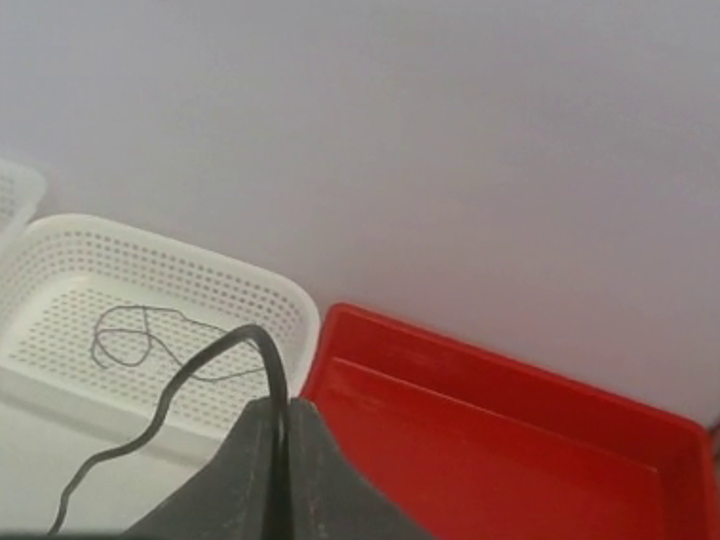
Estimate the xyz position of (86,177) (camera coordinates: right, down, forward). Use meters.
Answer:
(-0.325, -0.110, 0.861)

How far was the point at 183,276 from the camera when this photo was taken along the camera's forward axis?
86.3 cm

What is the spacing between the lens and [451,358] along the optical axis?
856mm

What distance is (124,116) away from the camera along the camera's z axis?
0.797 m

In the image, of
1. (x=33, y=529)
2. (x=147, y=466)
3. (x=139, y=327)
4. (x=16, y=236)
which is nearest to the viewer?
(x=33, y=529)

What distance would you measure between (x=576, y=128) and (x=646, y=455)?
40.1 centimetres

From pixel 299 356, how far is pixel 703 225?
41.4 cm

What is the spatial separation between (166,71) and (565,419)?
22.90 inches

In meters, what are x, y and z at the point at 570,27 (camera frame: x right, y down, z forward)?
(0.171, -0.197, 0.644)

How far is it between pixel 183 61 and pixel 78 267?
286 mm

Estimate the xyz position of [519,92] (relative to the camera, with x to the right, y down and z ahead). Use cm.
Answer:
(13.9, -15.5, 68.4)

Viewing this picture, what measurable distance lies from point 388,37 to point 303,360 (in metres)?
0.321

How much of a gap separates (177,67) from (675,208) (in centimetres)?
49.4

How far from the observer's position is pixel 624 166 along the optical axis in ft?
2.301

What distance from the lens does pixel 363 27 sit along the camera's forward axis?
0.682m

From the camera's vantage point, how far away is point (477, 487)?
0.795 m

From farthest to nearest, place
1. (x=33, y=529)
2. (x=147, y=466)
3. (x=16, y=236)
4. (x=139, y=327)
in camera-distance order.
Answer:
(x=139, y=327) → (x=16, y=236) → (x=147, y=466) → (x=33, y=529)

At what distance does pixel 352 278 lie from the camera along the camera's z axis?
853 millimetres

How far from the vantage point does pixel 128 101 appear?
785mm

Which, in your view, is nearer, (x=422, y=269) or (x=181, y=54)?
(x=181, y=54)

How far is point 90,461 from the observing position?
702 mm

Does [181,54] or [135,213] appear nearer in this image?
[181,54]

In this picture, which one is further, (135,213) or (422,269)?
(135,213)
